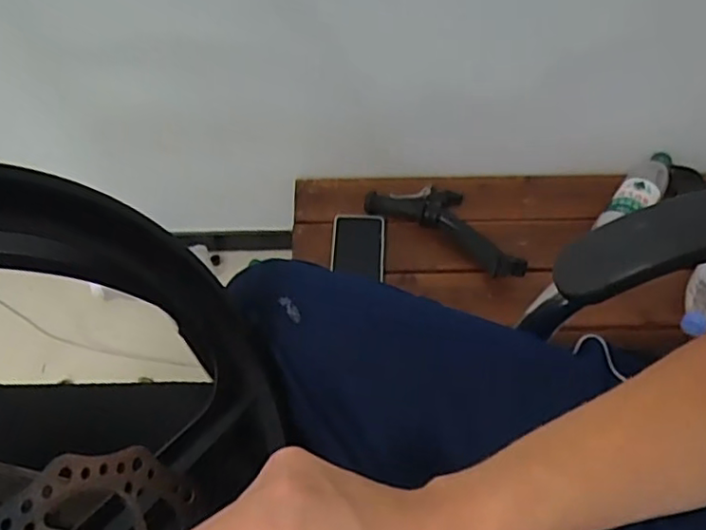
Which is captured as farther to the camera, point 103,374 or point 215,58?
point 103,374

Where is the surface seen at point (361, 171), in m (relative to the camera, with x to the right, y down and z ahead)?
(0.015, -0.169, 1.125)

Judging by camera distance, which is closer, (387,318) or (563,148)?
(387,318)

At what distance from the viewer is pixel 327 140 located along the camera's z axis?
102.9 cm

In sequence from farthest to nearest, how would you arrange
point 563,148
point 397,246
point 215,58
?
point 563,148, point 397,246, point 215,58

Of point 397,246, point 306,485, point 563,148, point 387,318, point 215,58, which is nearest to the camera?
point 306,485

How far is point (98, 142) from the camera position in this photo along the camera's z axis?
0.961 meters

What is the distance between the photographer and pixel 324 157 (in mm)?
1065

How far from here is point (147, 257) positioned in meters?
0.363

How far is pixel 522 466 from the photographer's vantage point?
28.4cm

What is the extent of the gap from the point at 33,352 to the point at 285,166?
0.505 m

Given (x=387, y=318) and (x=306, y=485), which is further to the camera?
(x=387, y=318)

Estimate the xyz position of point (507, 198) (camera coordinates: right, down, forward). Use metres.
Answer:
(0.251, -0.107, 1.014)

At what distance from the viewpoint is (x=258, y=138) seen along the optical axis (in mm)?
999

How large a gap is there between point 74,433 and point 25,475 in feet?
0.599

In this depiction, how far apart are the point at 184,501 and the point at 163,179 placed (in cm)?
79.5

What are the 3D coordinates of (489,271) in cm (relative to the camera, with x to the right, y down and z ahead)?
(20.3, 0.9, 92.7)

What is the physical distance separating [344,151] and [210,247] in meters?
0.307

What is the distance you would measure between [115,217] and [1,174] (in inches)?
2.60

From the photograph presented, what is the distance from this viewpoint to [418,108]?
101.3cm

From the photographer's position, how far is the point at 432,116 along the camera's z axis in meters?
1.031

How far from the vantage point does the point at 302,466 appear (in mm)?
266

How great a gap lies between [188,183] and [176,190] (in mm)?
26
